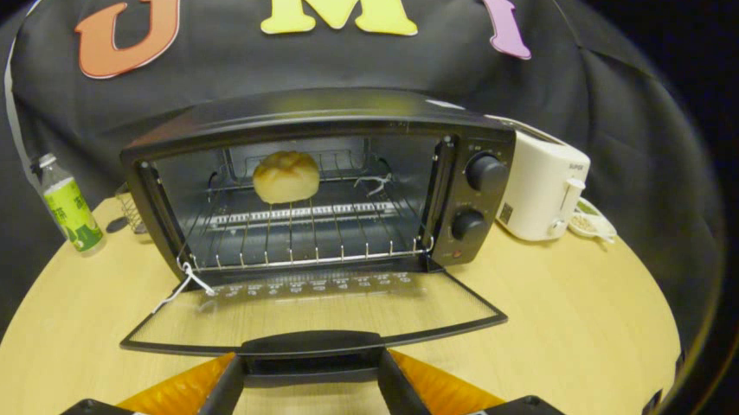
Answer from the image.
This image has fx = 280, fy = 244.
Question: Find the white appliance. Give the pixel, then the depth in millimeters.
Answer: column 541, row 188, 325 millimetres

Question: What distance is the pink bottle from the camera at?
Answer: Not in frame

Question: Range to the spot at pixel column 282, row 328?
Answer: 227 millimetres

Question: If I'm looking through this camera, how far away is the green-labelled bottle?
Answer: 236 millimetres

